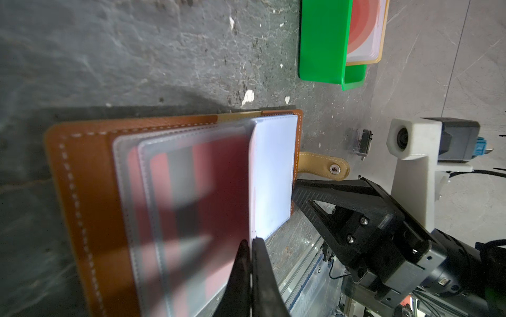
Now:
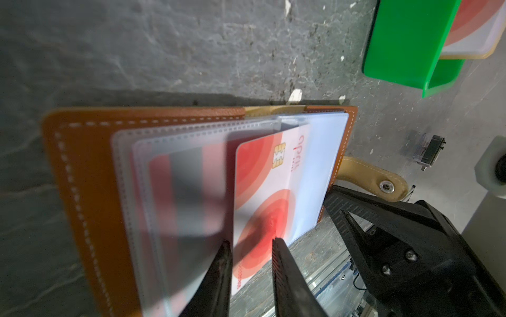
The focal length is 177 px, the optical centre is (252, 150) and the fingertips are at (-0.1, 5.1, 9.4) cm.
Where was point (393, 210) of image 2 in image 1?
[344, 189]
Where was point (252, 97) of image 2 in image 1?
[212, 96]
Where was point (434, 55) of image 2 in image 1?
[343, 54]
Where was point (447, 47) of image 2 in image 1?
[350, 53]
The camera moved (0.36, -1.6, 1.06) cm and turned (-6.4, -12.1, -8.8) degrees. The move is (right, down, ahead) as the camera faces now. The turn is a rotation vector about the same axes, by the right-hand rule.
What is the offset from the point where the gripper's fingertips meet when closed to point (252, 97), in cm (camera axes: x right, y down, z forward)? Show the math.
Match in image 1: (212, 96)
Lens distortion: small
With the camera's turn undone = (212, 96) rotated by (6.4, 12.1, 8.8) degrees = (259, 72)
Parallax in y = 72 − 97 = -25 px
Pixels from centre = 72 − 150 = -78 px
Depth = (focal length × move down − pixels from centre × move ahead) / parallax = (177 × (-1.6) − (-78) × 1.06) / (-25) = (-283.2 − (-82.68)) / (-25) = -200.52 / (-25) = 8.0 cm
Right of the camera ≈ 0.0 cm
Down from the camera ≈ -2.2 cm
Offset = (right, down, depth) − fingertips = (0.0, -2.2, 8.0) − (-0.1, 5.1, 9.4) = (0.1, -7.3, -1.4) cm
Would the fingertips close on that exact spot? no
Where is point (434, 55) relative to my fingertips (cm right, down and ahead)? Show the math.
Match in image 1: (343, 54)
Lens distortion: small, but non-square pixels can throw off triangulation
Depth by eye ≈ 9.5 cm
Right of the camera ≈ 9.8 cm
Down from the camera ≈ -4.7 cm
Offset = (right, down, depth) − fingertips = (9.8, -4.7, 9.5) − (-0.1, 5.1, 9.4) = (9.9, -9.8, 0.1) cm
Would the fingertips close on that exact spot? no
